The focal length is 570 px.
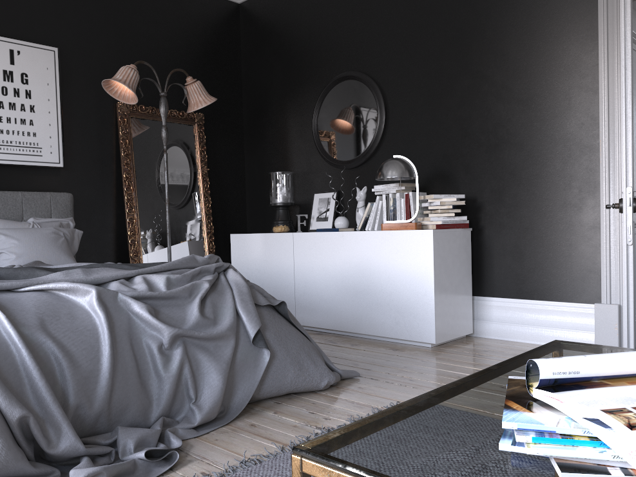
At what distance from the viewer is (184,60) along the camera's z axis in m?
6.07

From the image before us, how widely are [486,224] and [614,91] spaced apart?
1.30 metres

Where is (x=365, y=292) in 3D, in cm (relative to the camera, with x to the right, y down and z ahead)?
(38, 44, 462)

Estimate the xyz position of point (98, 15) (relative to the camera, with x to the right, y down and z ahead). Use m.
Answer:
(-2.06, -2.10, 5.40)

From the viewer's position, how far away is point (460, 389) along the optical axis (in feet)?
4.00

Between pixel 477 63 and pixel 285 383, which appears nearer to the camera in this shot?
pixel 285 383

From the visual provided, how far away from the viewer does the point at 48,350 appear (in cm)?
233

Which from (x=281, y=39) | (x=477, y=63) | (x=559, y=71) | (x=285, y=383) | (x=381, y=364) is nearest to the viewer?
(x=285, y=383)

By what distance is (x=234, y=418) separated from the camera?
278 cm

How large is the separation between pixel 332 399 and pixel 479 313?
2012 millimetres

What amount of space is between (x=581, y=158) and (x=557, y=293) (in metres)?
0.99

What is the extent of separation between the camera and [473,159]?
15.2 feet

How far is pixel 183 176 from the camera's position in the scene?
5948mm

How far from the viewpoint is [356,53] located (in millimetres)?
5439

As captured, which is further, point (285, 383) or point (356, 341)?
point (356, 341)

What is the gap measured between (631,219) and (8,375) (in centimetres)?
294

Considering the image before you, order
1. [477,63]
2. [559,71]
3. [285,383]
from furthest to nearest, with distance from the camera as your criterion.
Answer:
[477,63] > [559,71] > [285,383]

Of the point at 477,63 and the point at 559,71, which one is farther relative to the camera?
the point at 477,63

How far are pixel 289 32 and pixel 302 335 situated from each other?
389cm

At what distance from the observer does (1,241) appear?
4.16 meters

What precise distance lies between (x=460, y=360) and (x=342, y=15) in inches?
138

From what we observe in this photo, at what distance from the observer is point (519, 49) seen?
14.3 feet

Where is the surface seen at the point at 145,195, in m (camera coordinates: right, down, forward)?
(-1.69, -0.42, 5.61)
